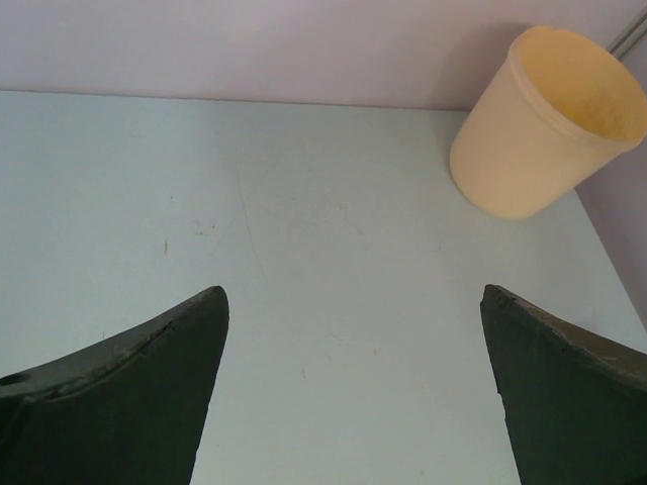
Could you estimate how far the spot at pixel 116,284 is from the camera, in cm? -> About 56.5 cm.
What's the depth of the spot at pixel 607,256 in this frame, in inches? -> About 31.3 in.
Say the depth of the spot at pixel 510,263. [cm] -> About 72.7 cm.
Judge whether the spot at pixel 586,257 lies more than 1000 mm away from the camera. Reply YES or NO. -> NO.
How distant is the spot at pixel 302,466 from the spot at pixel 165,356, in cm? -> About 47.5 cm.
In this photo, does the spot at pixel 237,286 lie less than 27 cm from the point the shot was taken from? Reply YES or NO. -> NO.
